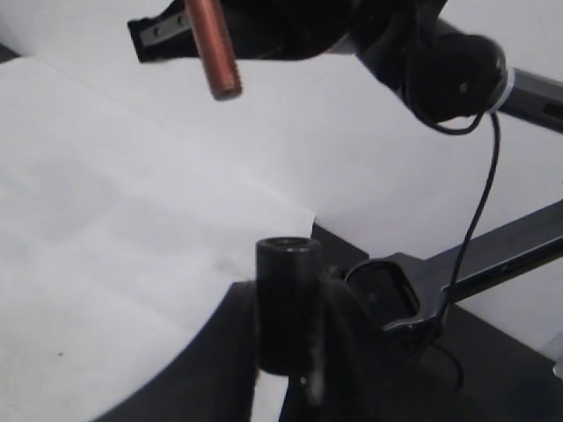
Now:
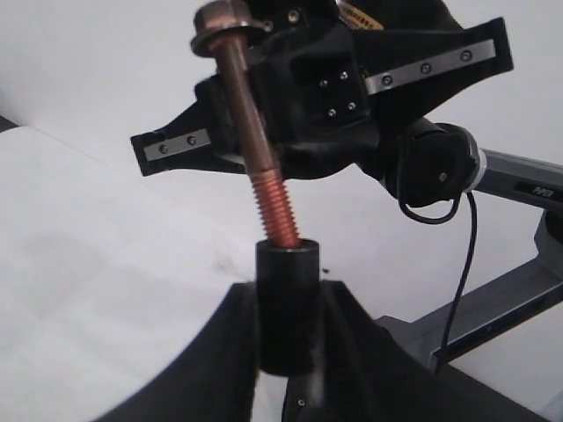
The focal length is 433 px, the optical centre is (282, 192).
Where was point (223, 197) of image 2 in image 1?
[233, 134]
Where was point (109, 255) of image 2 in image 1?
[119, 189]
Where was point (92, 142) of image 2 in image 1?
[98, 74]
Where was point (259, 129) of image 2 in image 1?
moved
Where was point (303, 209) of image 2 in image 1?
[316, 148]
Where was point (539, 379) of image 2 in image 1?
[544, 319]
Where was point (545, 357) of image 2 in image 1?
[552, 298]
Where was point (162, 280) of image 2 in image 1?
[173, 215]
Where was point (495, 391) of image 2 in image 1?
[499, 330]
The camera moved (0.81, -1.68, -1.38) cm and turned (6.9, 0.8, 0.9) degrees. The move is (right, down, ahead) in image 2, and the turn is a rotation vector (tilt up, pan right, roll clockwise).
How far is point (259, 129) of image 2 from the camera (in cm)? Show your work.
Same point in image 1: it moved, so can't triangulate
Estimated depth ≈ 12.5 cm
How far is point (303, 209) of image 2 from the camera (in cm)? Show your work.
Same point in image 1: (316, 148)
Lens distortion: small
Without the rotation = (316, 148) rotated by (-6.9, -0.8, -0.9) degrees = (309, 200)
Parallax in y = 200 − 209 = -9 px, too small to triangulate
Estimated depth ≈ 71.5 cm
